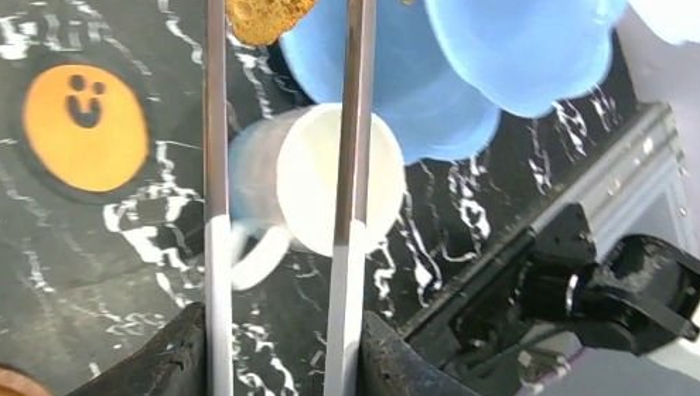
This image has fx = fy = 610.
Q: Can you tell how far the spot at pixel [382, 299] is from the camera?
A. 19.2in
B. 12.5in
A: A.
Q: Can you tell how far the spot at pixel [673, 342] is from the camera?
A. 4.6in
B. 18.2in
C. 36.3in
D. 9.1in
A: B.
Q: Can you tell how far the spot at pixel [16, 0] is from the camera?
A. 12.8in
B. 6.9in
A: A.
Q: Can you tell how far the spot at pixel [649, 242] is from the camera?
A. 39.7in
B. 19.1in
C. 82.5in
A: B.
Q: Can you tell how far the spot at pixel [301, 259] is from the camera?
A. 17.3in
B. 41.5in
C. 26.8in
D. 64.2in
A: A.
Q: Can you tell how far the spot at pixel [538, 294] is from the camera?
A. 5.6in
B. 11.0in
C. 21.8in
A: C.
